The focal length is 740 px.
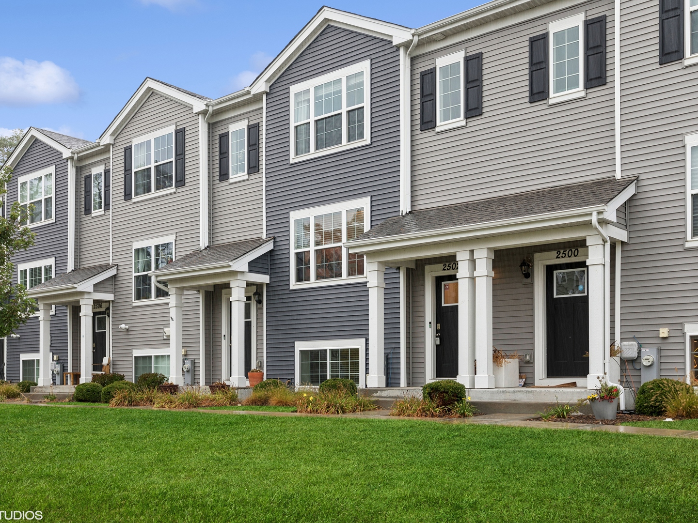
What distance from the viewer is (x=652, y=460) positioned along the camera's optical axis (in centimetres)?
696

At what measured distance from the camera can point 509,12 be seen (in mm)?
14167

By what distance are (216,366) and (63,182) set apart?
30.8 ft

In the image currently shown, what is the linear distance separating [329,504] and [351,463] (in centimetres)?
156

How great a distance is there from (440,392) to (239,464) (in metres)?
4.95

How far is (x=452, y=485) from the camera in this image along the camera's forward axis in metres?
6.27

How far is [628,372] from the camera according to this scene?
12191 millimetres

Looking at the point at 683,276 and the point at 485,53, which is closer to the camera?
the point at 683,276

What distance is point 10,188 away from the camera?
26.4m

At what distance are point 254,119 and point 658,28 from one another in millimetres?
9865

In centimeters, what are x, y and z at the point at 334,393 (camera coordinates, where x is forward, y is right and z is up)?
(1313, -26, -234)

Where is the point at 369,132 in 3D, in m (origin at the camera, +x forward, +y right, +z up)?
(16.15, 0.44, 2.81)

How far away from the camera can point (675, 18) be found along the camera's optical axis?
1214cm

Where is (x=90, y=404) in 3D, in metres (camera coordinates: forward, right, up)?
(17.10, -5.99, -3.30)

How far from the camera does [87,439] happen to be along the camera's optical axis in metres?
9.74

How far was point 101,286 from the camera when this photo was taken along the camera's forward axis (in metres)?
21.7

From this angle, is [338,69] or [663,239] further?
[338,69]

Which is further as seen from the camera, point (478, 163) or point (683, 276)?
point (478, 163)

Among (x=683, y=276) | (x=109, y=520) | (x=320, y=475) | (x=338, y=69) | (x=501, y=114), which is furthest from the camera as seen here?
(x=338, y=69)

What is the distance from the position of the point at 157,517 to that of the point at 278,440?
3456 millimetres

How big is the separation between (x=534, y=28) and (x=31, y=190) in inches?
730

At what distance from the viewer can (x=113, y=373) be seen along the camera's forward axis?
21.4 m

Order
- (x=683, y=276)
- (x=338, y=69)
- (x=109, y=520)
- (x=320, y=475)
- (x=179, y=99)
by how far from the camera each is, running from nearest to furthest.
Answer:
(x=109, y=520)
(x=320, y=475)
(x=683, y=276)
(x=338, y=69)
(x=179, y=99)
